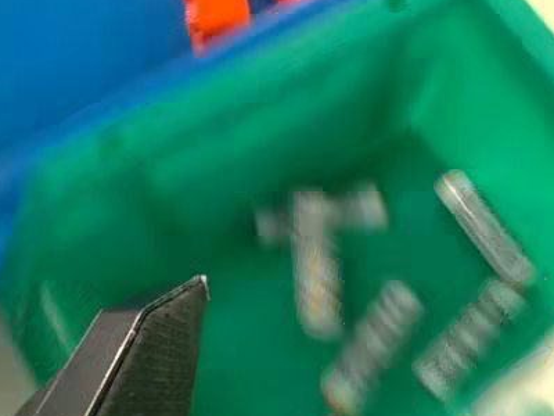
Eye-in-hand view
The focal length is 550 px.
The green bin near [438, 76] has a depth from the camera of 19.5 centimeters.
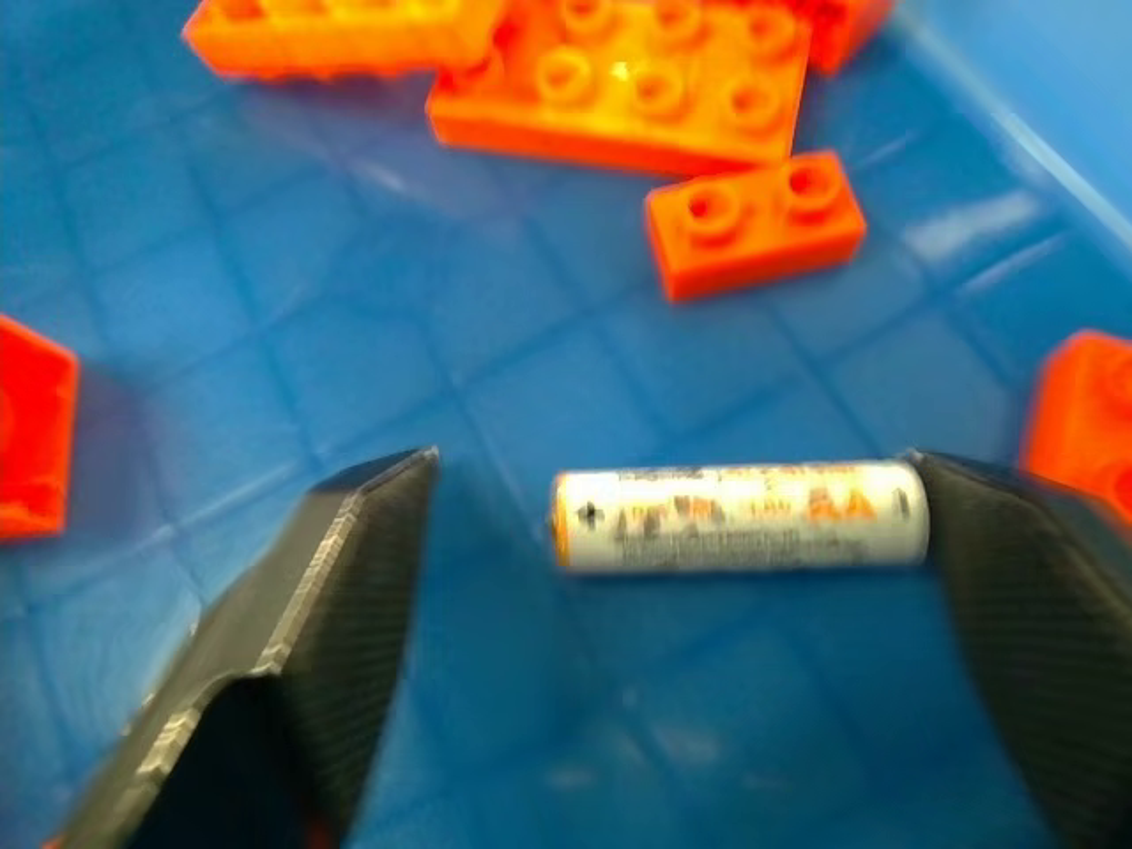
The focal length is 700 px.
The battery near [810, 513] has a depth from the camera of 9.3 centimeters.
